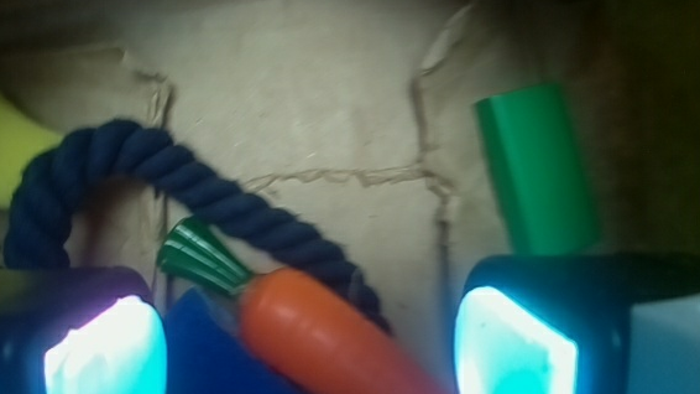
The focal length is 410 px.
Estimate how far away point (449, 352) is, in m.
0.150
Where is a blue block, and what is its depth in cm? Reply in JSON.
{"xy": [229, 382], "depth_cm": 11.7}
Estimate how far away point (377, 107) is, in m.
0.160
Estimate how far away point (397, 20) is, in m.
0.163
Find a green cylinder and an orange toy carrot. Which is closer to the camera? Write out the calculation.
Green cylinder: at (536, 170), depth ≈ 14.4 cm
Orange toy carrot: at (340, 343), depth ≈ 11.9 cm
Depths: 11.9 < 14.4
Closer: orange toy carrot
